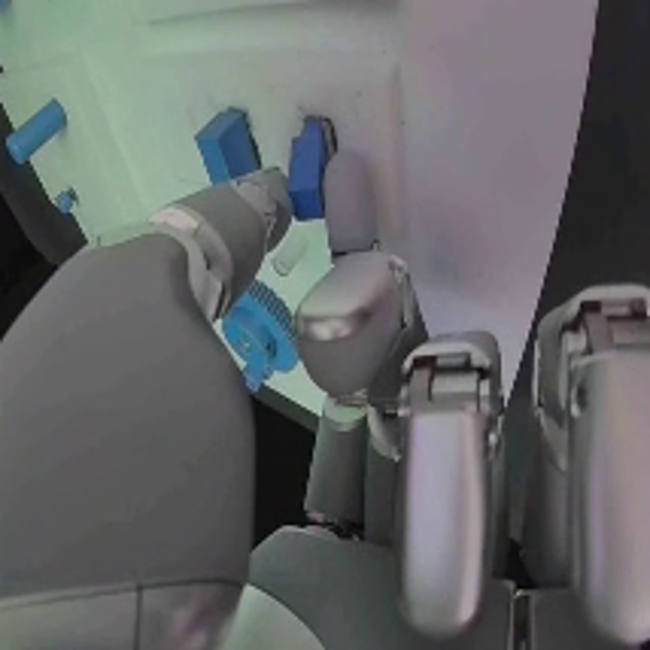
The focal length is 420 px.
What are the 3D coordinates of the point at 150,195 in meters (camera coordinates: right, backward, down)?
(-0.104, -0.226, -0.061)

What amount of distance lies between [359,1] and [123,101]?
0.144 meters

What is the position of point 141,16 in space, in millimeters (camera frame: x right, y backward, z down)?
(-70, -132, -96)

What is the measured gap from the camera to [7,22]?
0.199 metres

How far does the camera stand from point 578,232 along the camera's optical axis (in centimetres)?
11.2

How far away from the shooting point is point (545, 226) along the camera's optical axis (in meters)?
0.114

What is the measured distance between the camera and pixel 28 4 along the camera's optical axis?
0.573 feet

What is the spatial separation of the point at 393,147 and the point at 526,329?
7.2cm

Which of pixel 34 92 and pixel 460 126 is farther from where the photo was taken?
pixel 34 92

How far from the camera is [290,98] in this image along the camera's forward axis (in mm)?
128

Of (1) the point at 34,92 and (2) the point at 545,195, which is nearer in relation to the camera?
(2) the point at 545,195

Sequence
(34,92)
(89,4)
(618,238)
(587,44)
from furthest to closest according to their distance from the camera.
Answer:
(34,92) > (89,4) > (618,238) > (587,44)

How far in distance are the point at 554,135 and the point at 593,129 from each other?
11mm

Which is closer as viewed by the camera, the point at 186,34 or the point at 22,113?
the point at 186,34

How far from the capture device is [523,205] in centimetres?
11.4

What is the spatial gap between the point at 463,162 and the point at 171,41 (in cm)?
11.8

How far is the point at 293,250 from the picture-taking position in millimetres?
175

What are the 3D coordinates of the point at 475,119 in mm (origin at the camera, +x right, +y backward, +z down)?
(43, -106, -45)

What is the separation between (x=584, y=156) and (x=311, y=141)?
80 millimetres

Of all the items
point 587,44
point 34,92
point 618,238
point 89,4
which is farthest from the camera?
point 34,92

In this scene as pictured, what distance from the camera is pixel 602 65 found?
0.081m

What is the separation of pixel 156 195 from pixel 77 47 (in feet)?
0.271

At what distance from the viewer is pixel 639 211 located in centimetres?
9.8
